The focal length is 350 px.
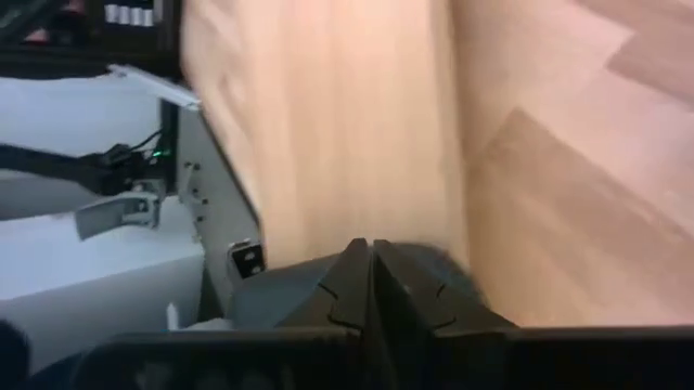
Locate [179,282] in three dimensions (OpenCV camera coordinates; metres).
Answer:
(-1.659, 0.898, 3.506)

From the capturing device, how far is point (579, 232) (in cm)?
14.9

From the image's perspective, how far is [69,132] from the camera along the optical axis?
10.000 feet

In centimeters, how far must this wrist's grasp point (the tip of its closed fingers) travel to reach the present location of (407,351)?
4.0

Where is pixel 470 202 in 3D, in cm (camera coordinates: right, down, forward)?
(6.7, 0.5, 19.1)

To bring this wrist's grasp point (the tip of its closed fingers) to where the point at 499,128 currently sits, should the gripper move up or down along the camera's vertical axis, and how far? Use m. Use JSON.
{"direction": "up", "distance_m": 0.050}

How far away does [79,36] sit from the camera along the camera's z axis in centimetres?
52.5

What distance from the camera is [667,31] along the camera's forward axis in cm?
11.8

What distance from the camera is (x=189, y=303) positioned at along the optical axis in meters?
3.638

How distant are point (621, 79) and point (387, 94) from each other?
0.296 feet

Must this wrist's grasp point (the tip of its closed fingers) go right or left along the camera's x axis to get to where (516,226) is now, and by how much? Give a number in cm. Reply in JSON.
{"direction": "right", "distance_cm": 7.3}

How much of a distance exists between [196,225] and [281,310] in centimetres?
378.0

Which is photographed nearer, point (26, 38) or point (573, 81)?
point (573, 81)

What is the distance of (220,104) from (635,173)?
460 millimetres

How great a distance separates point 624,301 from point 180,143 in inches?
28.81

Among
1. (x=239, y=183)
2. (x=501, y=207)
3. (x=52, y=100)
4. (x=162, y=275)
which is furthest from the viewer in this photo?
(x=162, y=275)

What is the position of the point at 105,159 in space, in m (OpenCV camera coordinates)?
(-0.466, -0.063, 0.679)

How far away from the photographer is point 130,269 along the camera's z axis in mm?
3246

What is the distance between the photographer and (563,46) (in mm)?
143

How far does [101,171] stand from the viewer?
0.667 meters

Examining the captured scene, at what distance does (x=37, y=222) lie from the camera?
122.83 inches

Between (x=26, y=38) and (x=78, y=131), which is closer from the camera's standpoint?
(x=26, y=38)

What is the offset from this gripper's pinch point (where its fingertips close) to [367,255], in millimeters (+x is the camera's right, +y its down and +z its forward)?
(-5, -2, -16)

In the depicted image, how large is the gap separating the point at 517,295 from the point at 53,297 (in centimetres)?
396.5

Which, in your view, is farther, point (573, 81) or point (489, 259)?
point (489, 259)

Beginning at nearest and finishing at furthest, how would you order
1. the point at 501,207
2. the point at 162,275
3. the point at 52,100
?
the point at 501,207
the point at 52,100
the point at 162,275

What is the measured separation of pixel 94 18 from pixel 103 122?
3190 millimetres
